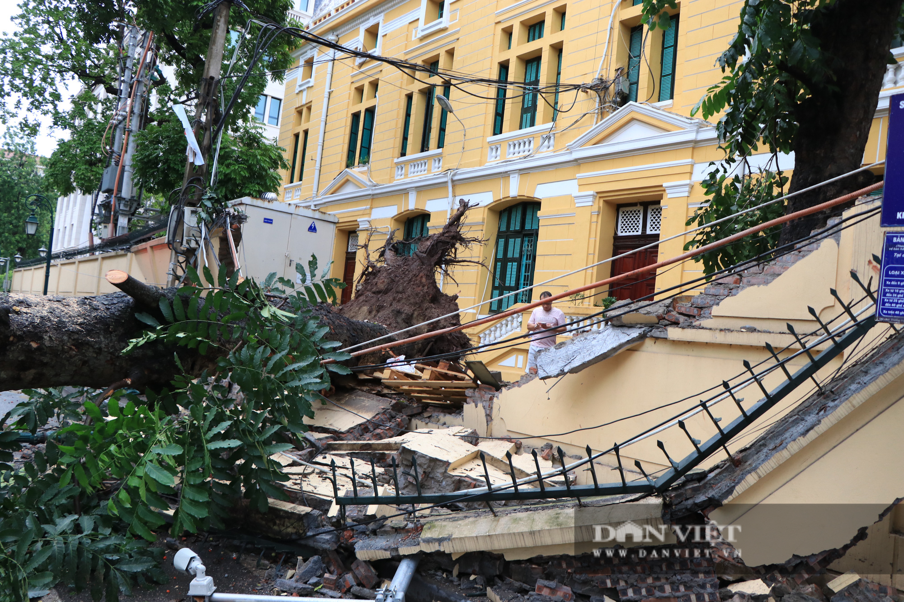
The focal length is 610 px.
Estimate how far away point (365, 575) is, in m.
4.055
